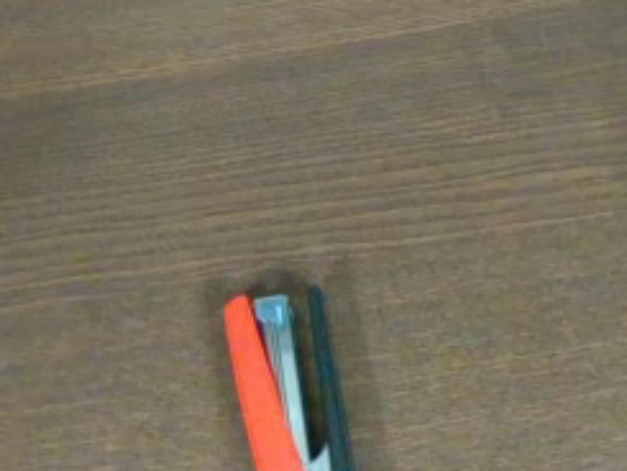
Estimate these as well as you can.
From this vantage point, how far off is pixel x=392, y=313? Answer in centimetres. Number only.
35.0
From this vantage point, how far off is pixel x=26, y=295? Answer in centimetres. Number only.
38.3
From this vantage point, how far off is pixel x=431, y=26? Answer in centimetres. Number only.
38.7
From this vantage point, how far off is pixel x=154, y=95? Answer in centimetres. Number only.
40.3
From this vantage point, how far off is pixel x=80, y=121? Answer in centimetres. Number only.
40.6
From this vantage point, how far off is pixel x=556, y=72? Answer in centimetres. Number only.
36.8
